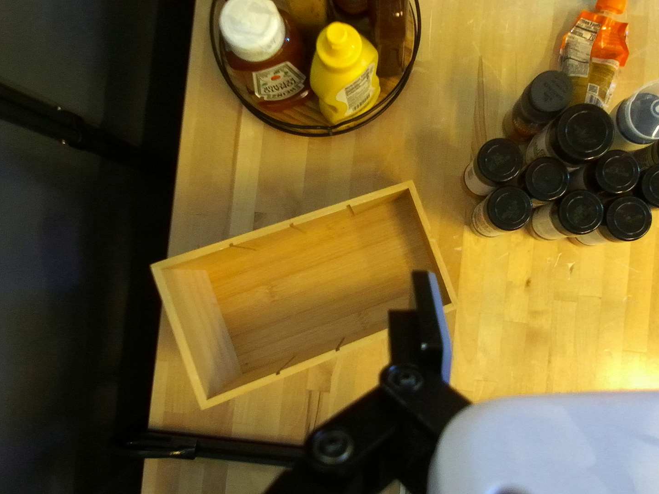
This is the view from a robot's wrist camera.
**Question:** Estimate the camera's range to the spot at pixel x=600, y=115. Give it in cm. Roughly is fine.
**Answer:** 43 cm.

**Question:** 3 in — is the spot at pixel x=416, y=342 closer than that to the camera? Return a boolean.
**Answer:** False

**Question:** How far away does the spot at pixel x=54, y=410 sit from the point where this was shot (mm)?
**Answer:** 645 mm.

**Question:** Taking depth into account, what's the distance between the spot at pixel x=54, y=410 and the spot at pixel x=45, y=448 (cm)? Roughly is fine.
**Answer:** 4 cm.

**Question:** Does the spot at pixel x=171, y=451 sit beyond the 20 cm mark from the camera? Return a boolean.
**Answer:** True

